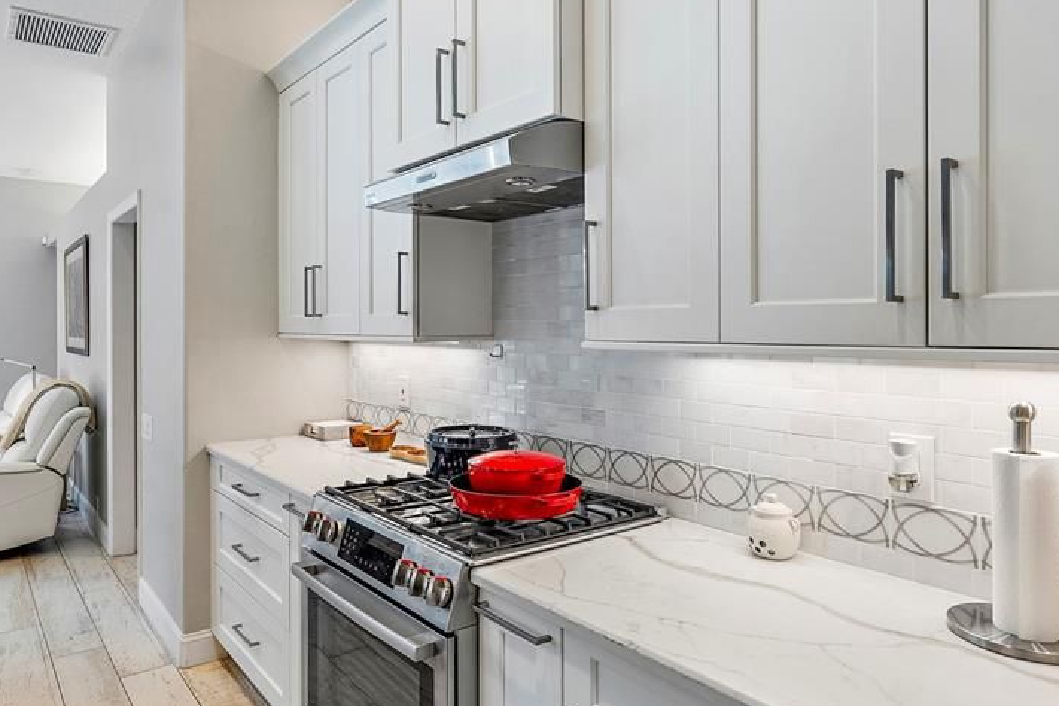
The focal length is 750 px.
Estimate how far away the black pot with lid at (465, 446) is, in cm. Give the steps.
Opposite edges: (426, 452), (518, 444)
Physical size ≈ 26.3 cm
Apparent size = √((518 - 426)² + (452 - 444)²) = 92 px
Distance = focal length × physical size / apparent size = 750 × 26.3 / 92 = 214.4 cm
